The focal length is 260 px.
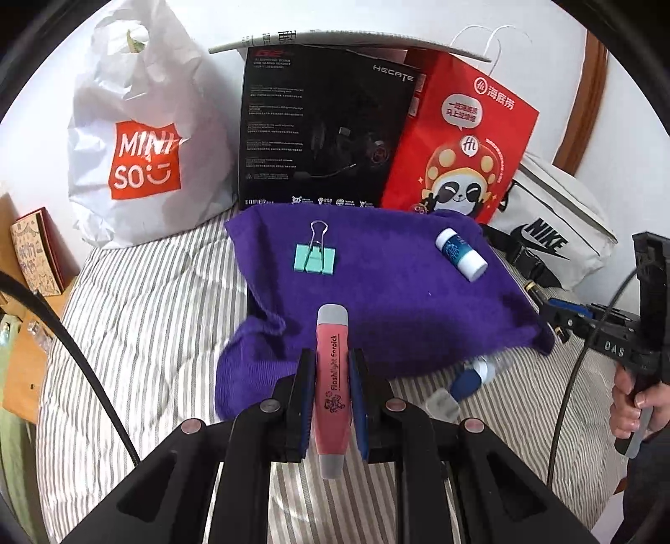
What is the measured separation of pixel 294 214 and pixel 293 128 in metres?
0.110

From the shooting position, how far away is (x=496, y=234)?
0.401 m

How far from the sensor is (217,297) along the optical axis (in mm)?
239

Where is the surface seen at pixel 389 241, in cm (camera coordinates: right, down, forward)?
(7.8, -6.6, 33.6)

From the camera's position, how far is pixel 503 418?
0.194m

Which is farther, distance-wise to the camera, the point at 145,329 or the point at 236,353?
the point at 145,329

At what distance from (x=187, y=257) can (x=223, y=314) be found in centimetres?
10.0

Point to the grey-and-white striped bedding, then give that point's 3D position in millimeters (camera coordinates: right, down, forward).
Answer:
(147,314), at (-182, 24, 208)

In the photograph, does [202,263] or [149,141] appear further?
[202,263]

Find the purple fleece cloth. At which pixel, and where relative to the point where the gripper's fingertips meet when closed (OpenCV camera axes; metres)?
(398, 293), offset (0.074, -0.032, 0.145)

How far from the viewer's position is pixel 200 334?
0.684 feet

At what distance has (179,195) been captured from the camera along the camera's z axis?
233mm

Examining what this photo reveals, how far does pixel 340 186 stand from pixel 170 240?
0.790 ft

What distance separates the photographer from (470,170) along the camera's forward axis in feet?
1.054

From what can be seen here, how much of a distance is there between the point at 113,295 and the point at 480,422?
325 millimetres

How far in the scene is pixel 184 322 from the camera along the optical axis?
0.213 meters

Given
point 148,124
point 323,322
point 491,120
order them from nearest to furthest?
point 323,322 → point 148,124 → point 491,120

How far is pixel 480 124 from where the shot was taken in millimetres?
268

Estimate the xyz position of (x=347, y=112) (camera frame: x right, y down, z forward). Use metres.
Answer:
(0.021, -0.216, 0.258)
